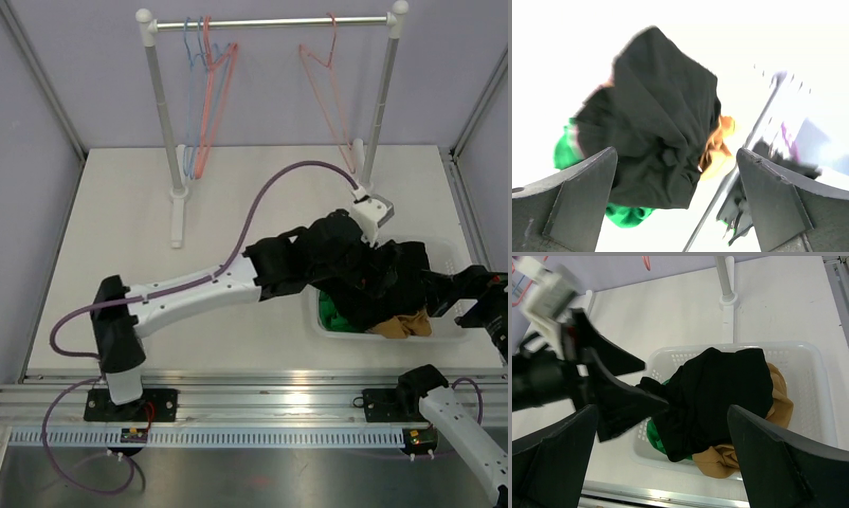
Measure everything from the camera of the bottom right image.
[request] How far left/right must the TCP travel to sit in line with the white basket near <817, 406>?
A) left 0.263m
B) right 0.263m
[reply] B)
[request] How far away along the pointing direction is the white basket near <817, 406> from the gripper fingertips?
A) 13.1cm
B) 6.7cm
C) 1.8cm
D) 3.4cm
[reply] A)
